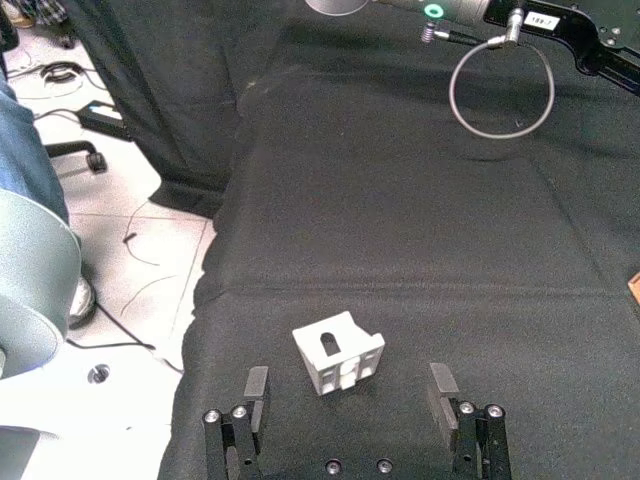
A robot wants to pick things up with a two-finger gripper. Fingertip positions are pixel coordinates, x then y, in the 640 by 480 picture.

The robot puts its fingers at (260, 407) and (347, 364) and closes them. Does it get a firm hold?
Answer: No

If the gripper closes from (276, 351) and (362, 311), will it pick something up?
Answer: No

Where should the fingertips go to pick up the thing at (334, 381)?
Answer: [[335, 350], [357, 401]]

